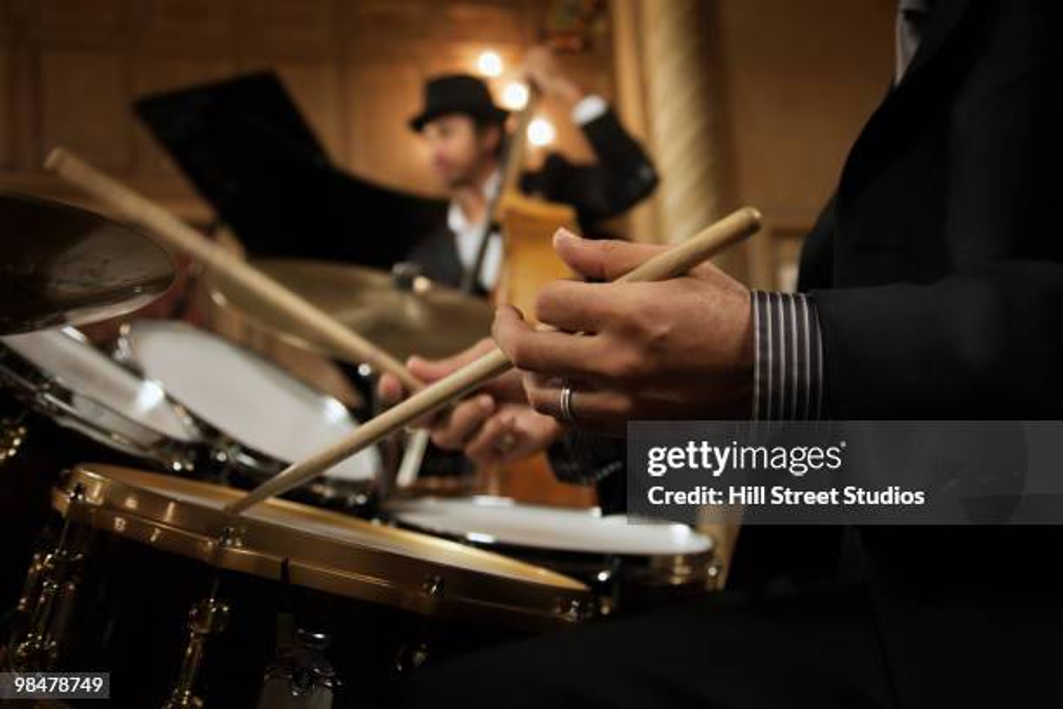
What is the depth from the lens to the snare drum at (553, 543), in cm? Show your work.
Edge pixels: (389, 518), (718, 569)
Physical size parallel to the image plane ≈ 34.2 cm
Size in pixels = √((718 - 389)² + (569 - 518)²) = 333 px
Focal length ≈ 920 px
Distance from the camera = focal length × physical size / size in pixels = 920 × 34.2 / 333 = 94.5 cm
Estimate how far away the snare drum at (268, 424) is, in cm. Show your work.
Edge pixels: (124, 336), (378, 480)
Physical size parallel to the image plane ≈ 42.4 cm
Size in pixels = √((378 - 124)² + (480 - 336)²) = 292 px
Distance from the camera = focal length × physical size / size in pixels = 920 × 42.4 / 292 = 133.6 cm
